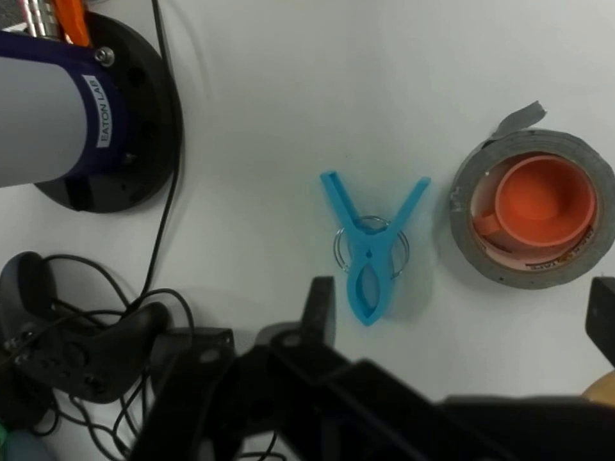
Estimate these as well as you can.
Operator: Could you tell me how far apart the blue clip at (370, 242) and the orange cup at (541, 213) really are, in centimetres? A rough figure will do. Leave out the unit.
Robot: 12
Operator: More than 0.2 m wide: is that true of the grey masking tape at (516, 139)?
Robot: no
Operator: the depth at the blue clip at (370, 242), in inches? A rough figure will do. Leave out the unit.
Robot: 14
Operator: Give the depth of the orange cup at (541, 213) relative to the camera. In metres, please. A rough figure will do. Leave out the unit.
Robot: 0.33
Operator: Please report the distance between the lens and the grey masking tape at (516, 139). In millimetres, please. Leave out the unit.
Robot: 282
